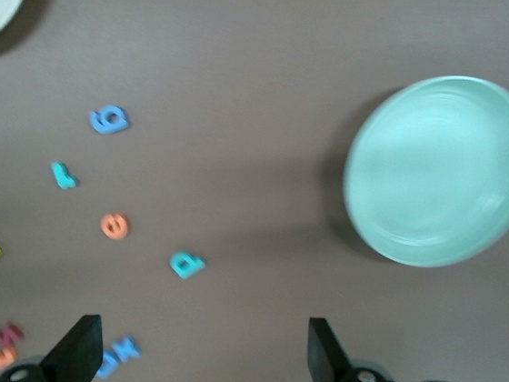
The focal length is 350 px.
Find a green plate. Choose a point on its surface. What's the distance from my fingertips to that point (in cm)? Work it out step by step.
Where the fingertips would meet: at (208, 325), depth ≈ 16.4 cm
Green plate: at (432, 172), depth ≈ 37.8 cm
Forward = object depth - fingertip depth = 37.8 - 16.4 = 21.4 cm
Right of the fingertips ≈ 22.8 cm
Down from the fingertips ≈ -8.6 cm
Distance = √(forward² + right² + down²) = √(21.4² + 22.8² + (-8.6)²) = 32.4 cm
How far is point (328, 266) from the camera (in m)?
0.406
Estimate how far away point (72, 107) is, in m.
0.350
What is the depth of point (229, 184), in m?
0.377
